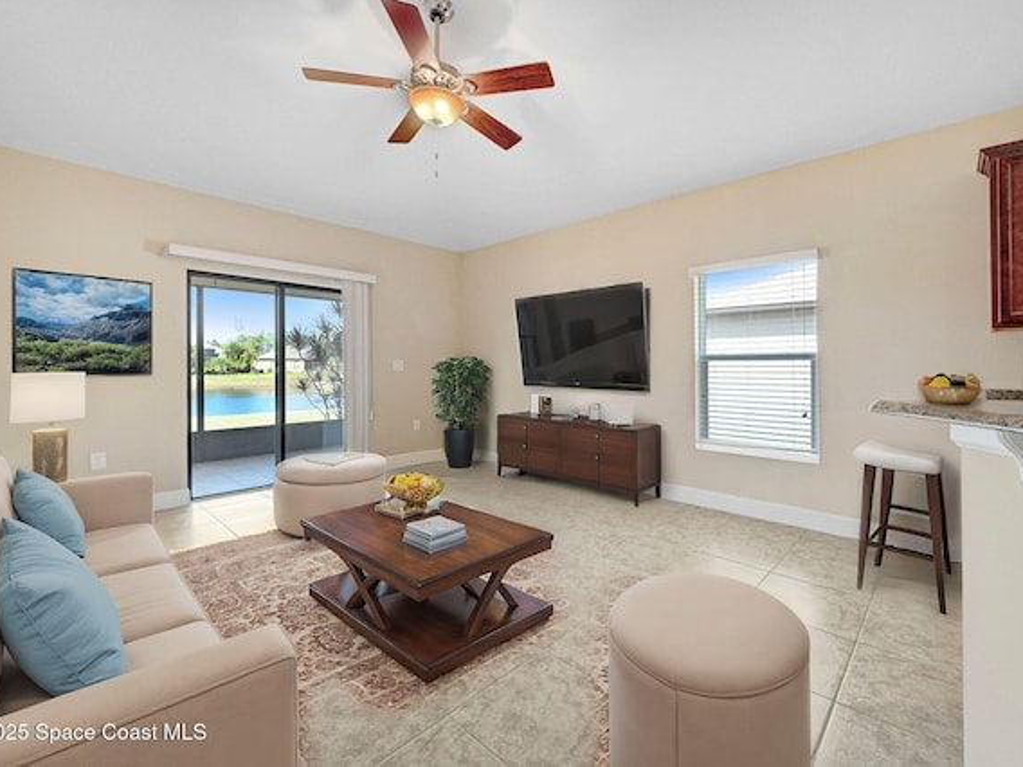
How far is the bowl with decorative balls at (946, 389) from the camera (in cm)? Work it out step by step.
Opposite edges: (919, 388), (982, 389)
Real size ≈ 17.3 cm
Apparent size = √((982 - 919)² + (389 - 388)²) = 63 px
Focal length ≈ 460 px
Depth = focal length × real size / apparent size = 460 × 17.3 / 63 = 126.3 cm
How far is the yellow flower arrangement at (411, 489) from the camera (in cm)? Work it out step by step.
Opposite edges: (385, 489), (443, 489)
Real size ≈ 30.4 cm
Apparent size = 443 - 385 = 58 px
Depth = focal length × real size / apparent size = 460 × 30.4 / 58 = 241.1 cm
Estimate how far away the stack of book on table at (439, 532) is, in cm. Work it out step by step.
Opposite edges: (403, 542), (465, 526)
Real size ≈ 28.4 cm
Apparent size = √((465 - 403)² + (542 - 526)²) = 64 px
Depth = focal length × real size / apparent size = 460 × 28.4 / 64 = 204.1 cm
